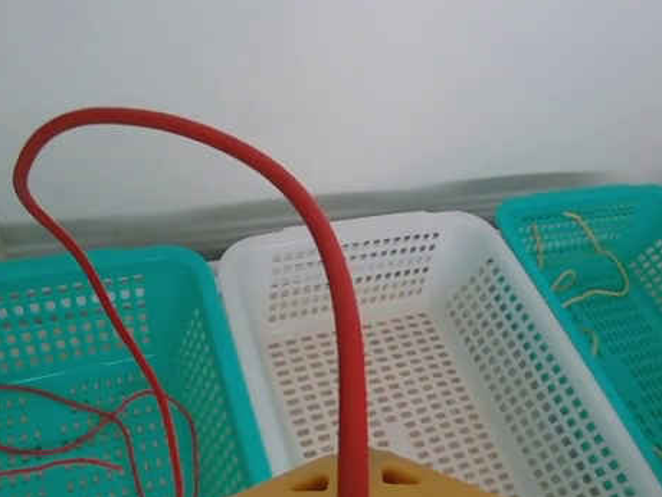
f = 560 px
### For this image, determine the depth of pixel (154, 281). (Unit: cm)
43.9 centimeters

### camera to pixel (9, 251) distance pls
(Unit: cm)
56.2 centimeters

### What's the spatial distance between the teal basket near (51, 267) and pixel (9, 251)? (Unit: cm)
19.6 centimeters

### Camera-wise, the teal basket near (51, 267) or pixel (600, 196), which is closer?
The teal basket near (51, 267)

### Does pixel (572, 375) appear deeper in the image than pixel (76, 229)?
No

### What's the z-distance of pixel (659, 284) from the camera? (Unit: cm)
64.1 centimeters

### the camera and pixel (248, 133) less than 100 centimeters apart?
Yes

